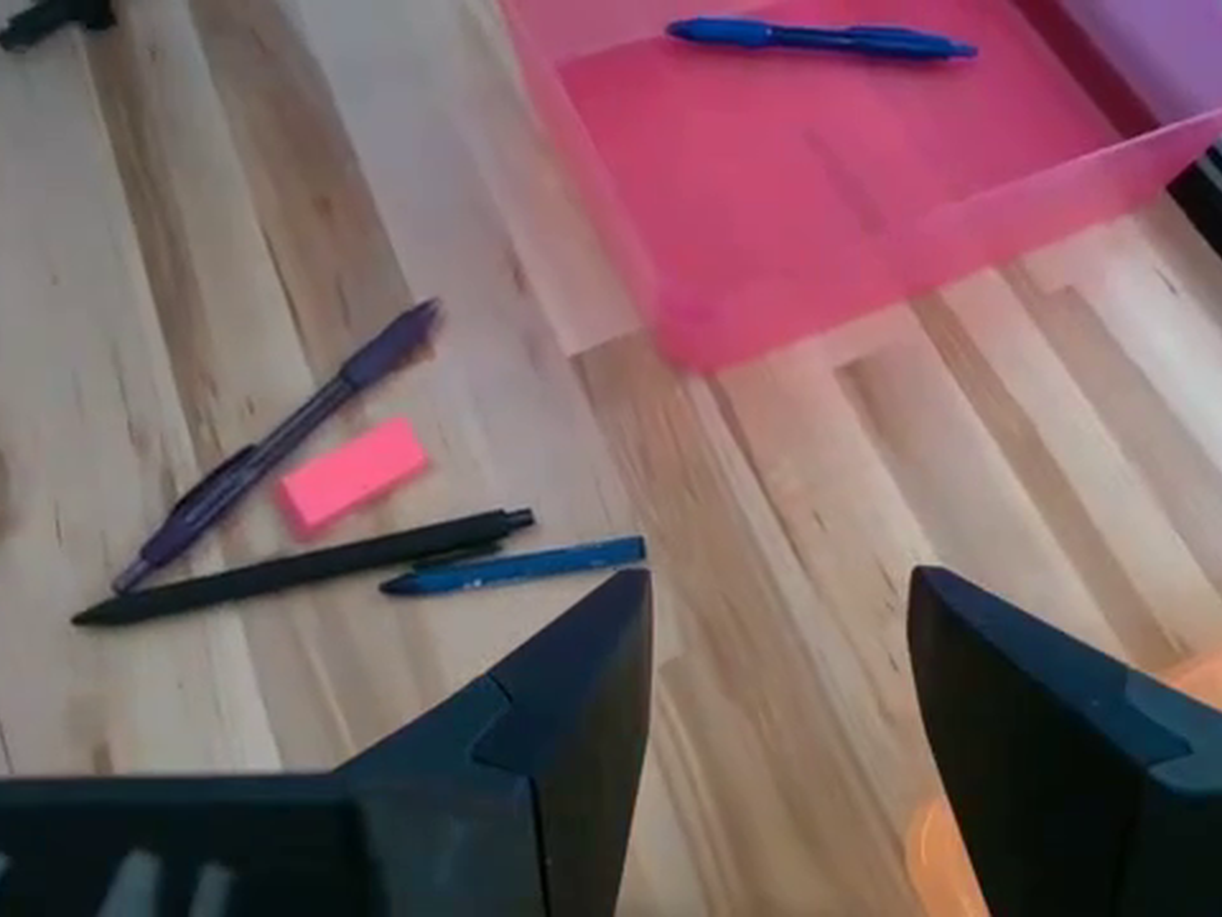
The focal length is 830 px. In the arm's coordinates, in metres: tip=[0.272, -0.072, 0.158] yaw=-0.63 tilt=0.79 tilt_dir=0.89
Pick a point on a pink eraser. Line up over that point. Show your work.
Pink eraser: pixel (352, 477)
Going straight down, the gripper lands at: (714, 740)
Error right in the image: about -0.125 m
Error up in the image: about 0.083 m
Image right, in the arm's axes = (cos(yaw), sin(yaw)) = (cos(-0.63), sin(-0.63)) = (0.808, -0.589)
Image up, in the arm's axes = (-sin(yaw), cos(yaw)) = (0.589, 0.808)
Move = error right * image right + error up * image up = -0.125 * (0.808, -0.589) + 0.083 * (0.589, 0.808) = (-0.052, 0.141) m
Goal = tip + move = (0.272, -0.072) + (-0.052, 0.141) = (0.220, 0.069) m
Length of the move = sqrt((-0.052)^2 + 0.141^2) = 0.150 m
Already lined up (within 0.02 m)? 0.150 >= 0.02, so no
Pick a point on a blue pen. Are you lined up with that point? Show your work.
Blue pen: pixel (823, 39)
Going straight down, the gripper lands at: (714, 740)
Error right in the image: about 0.047 m
Error up in the image: about 0.300 m
Image right, in the arm's axes = (cos(yaw), sin(yaw)) = (cos(-0.63), sin(-0.63)) = (0.808, -0.589)
Image up, in the arm's axes = (-sin(yaw), cos(yaw)) = (0.589, 0.808)
Move = error right * image right + error up * image up = 0.047 * (0.808, -0.589) + 0.300 * (0.589, 0.808) = (0.215, 0.215) m
Goal = tip + move = (0.272, -0.072) + (0.215, 0.215) = (0.487, 0.143) m
Length of the move = sqrt(0.215^2 + 0.215^2) = 0.304 m
Lined up (within 0.02 m)? 0.304 >= 0.02, so no
